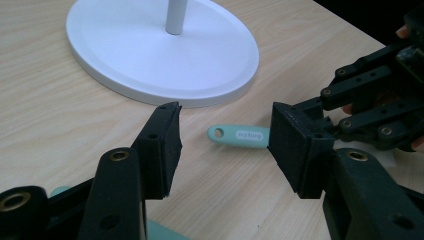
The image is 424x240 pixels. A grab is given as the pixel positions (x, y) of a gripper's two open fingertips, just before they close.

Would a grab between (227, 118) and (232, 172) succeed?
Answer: Yes

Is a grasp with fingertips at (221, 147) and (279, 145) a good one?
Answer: No

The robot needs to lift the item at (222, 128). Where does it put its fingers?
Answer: [[226, 122], [237, 167]]

